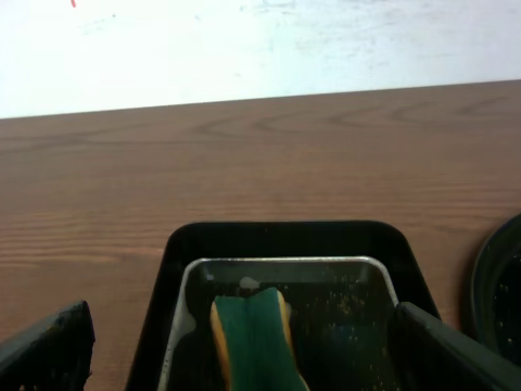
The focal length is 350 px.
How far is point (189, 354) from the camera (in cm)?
24.7
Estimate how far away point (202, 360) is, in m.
0.243
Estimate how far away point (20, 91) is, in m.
0.574
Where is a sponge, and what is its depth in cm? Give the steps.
Location: (251, 330)
Endpoints: (217, 355), (290, 336)
Apparent size = √((290 - 217)² + (355 - 336)²) = 75 px
Actual size ≈ 4.8 cm
Depth = focal length × actual size / apparent size = 350 × 4.8 / 75 = 22.4 cm
